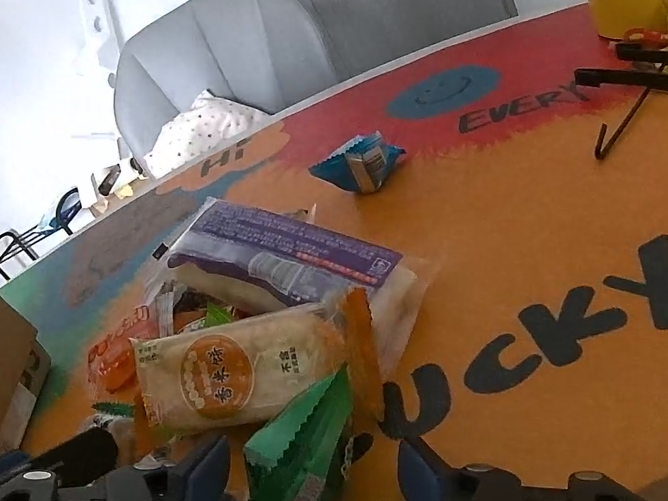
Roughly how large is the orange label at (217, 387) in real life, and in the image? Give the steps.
Actual size: about 3.2 cm
Endpoints: (217, 335), (217, 419)
Size in pixels = 419 - 335 = 84 px
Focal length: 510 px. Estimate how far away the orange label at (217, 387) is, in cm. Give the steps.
Distance = focal length * actual size / size in pixels = 510 * 3.2 / 84 = 19.4 cm
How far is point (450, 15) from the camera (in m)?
1.650
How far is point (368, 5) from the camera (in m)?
1.638
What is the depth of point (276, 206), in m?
0.354
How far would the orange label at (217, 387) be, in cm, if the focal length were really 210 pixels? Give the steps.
Distance = focal length * actual size / size in pixels = 210 * 3.2 / 84 = 8.0 cm
